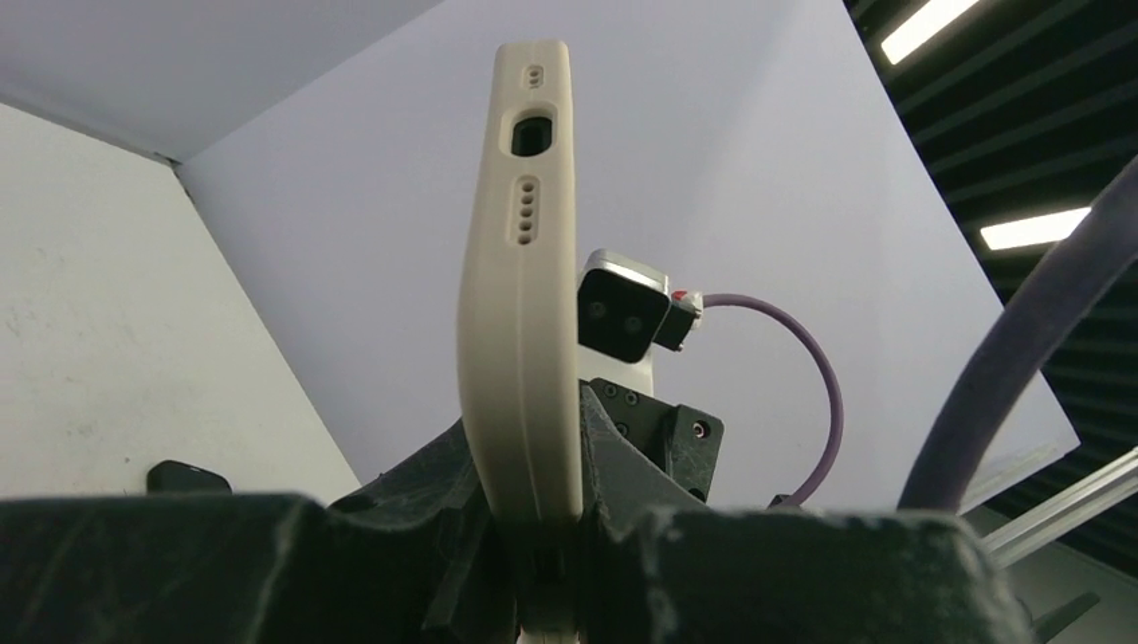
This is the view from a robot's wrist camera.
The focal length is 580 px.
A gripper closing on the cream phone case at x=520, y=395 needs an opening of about 1.3 cm.
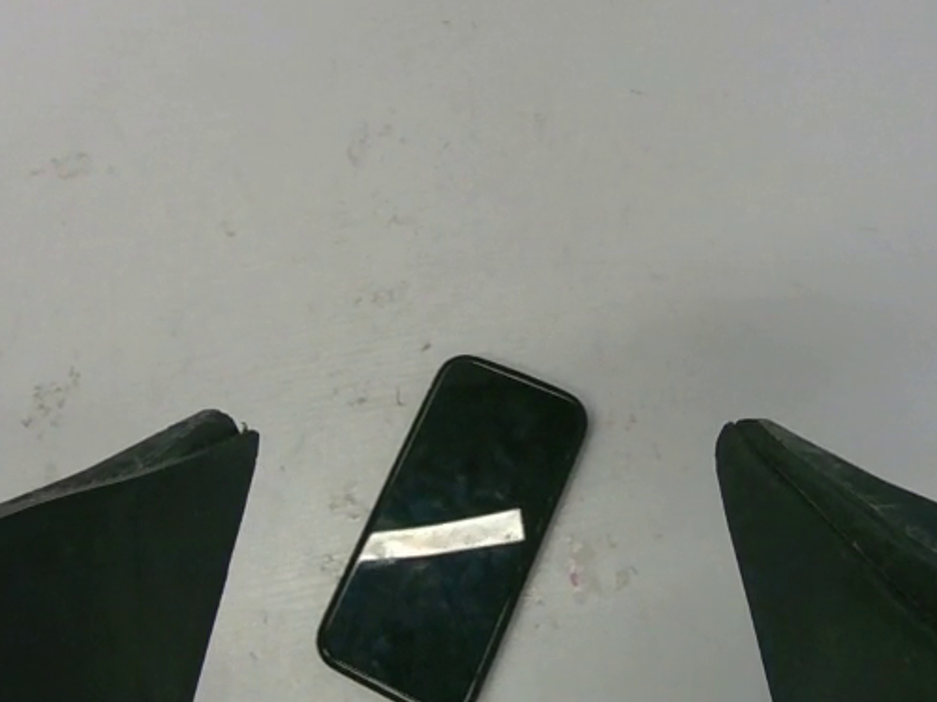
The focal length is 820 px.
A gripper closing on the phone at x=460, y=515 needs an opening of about 7.4 cm.
